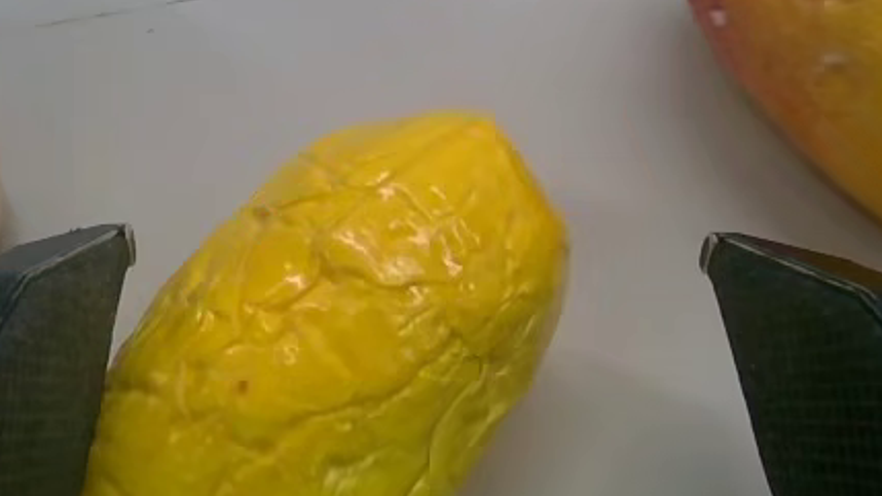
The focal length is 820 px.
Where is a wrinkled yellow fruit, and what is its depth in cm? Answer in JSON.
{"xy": [334, 383], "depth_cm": 8.3}
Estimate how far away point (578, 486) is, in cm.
10.9
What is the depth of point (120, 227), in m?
0.087
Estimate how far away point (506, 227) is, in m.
0.097
